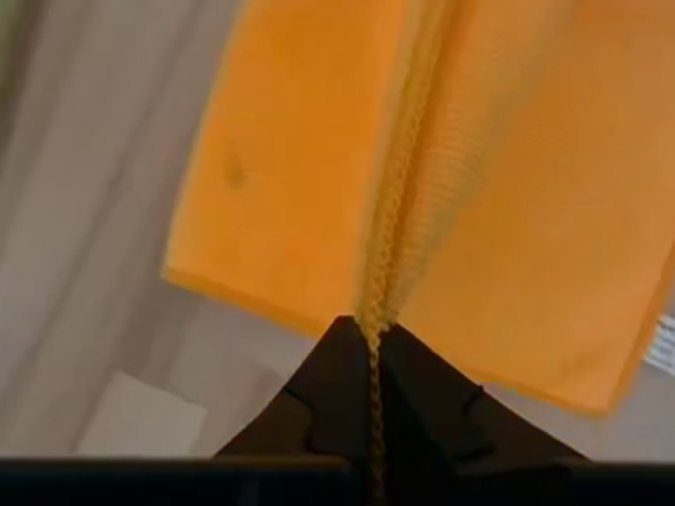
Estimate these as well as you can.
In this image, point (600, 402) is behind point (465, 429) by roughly 17.8 cm.
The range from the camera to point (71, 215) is 22.5 cm.
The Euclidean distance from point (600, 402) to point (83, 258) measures 21.8 cm.
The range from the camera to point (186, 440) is 23.8 cm.
